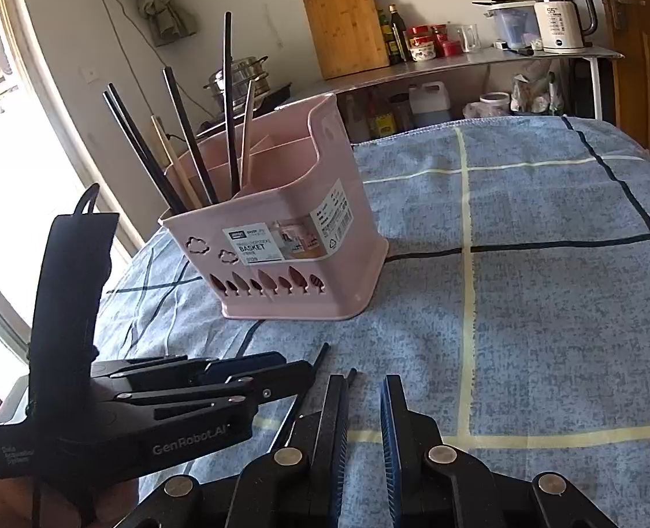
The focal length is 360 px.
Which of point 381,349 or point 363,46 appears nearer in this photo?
point 381,349

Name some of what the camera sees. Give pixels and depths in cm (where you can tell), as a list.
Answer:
- wooden cutting board (346, 29): 126.5 cm
- electric kettle (560, 17)
- steamer pot (237, 75)

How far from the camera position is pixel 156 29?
4.445 ft

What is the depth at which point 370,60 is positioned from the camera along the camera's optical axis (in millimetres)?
1312

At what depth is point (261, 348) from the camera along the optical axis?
0.259 meters

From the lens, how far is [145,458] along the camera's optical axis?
10.3cm

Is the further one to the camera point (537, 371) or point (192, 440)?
point (537, 371)

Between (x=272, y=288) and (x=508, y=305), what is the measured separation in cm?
17.1

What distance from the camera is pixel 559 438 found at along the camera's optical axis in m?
0.125

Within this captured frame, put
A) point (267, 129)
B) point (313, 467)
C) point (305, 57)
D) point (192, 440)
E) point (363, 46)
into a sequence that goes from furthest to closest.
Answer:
point (305, 57) → point (363, 46) → point (267, 129) → point (192, 440) → point (313, 467)

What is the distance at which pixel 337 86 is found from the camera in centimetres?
117.9

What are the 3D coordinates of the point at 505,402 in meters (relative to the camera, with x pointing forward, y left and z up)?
(0.154, -0.091, -0.069)

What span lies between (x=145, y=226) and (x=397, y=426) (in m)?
1.549

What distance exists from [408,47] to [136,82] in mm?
1187

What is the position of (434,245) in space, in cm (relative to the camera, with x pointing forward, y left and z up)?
(28.0, -8.8, 1.6)

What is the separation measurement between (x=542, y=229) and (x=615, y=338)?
11.9 cm

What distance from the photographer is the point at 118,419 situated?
0.107 meters

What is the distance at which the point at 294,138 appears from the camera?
10.83 inches
